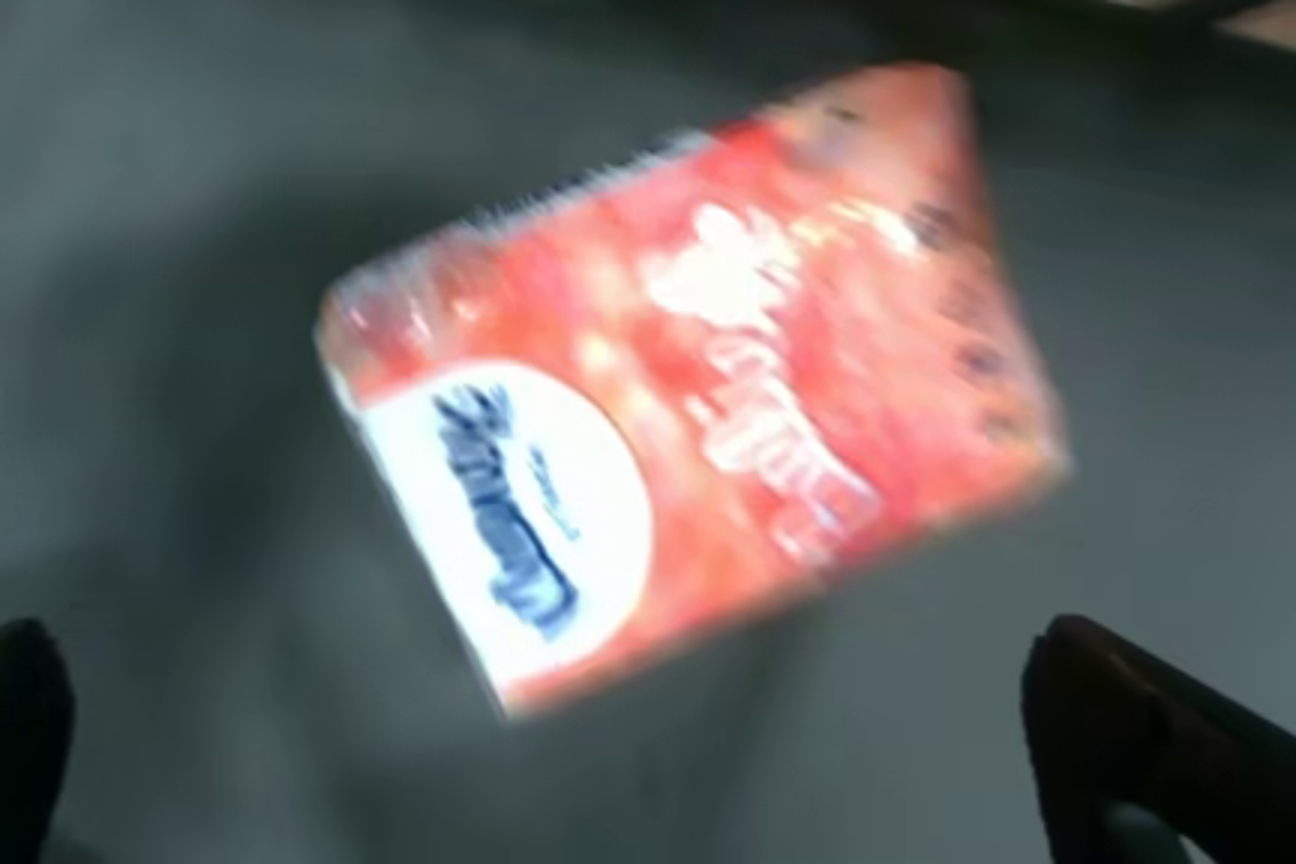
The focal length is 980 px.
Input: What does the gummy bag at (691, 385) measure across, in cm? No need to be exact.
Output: 5 centimetres
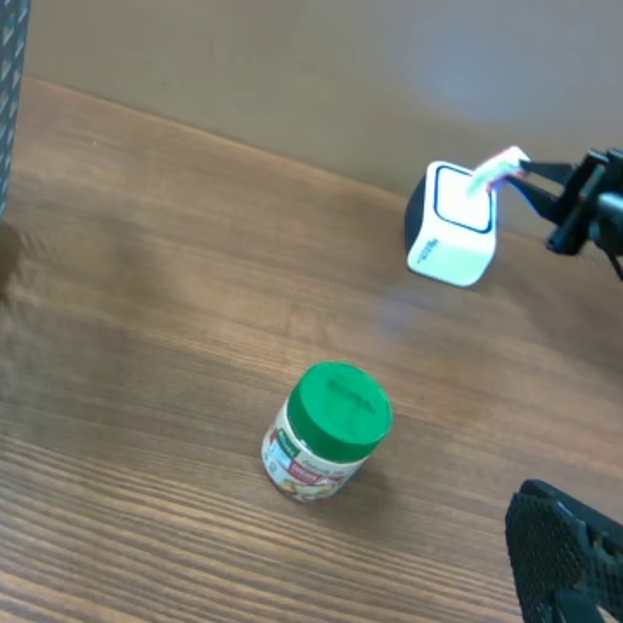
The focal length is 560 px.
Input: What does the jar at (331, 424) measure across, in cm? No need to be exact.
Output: 6 centimetres
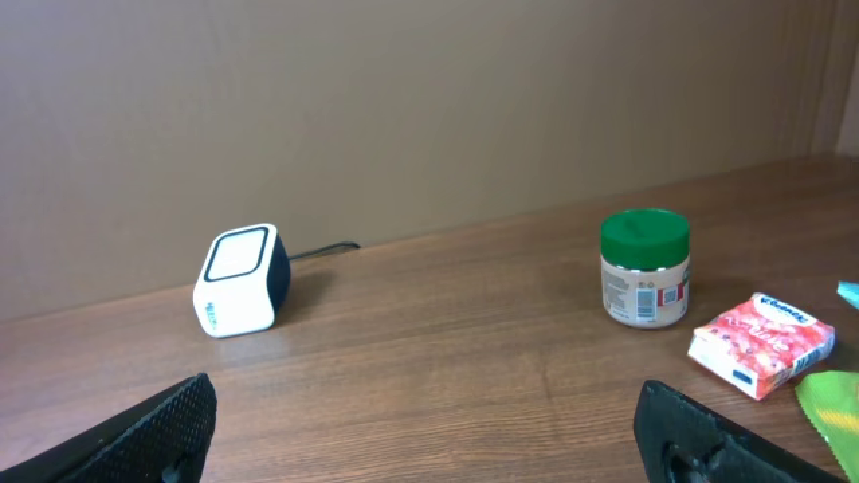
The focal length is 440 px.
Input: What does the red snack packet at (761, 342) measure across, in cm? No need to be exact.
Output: 8 centimetres
